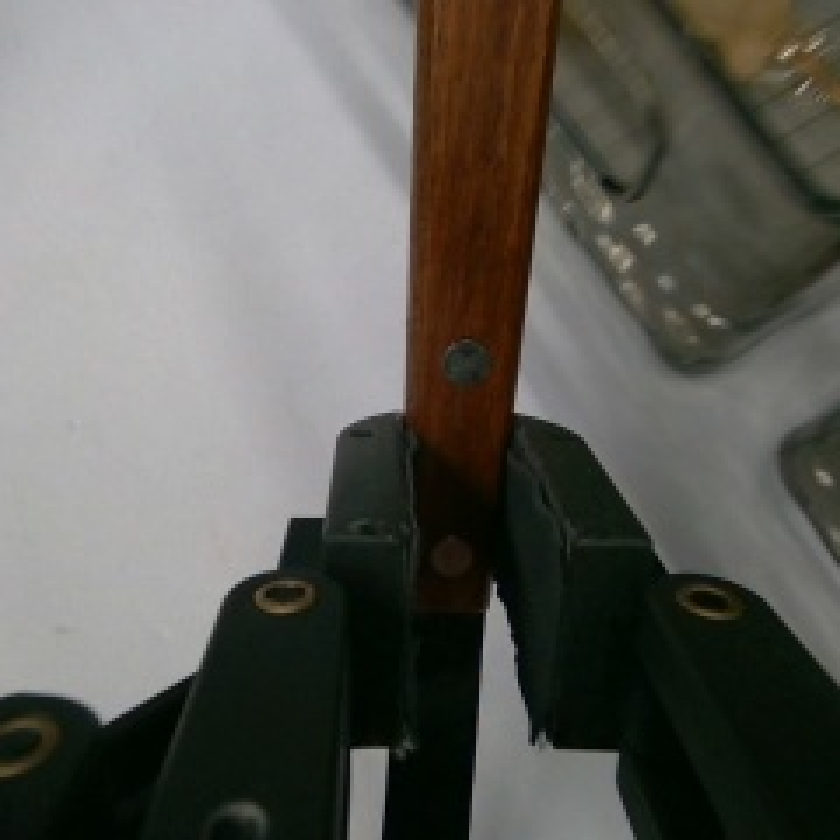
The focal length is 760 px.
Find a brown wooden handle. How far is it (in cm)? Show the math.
Position in the image: (484, 75)
Edge pixels: (411, 303), (523, 307)
Apparent span = √((523 - 411)² + (307 - 303)²) = 112 px
Physical span ≈ 1.1 cm
Depth = focal length × physical span / apparent span = 760 × 1.1 / 112 = 7.5 cm
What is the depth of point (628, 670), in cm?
7.2
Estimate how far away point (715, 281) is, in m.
0.140
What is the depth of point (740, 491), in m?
0.168
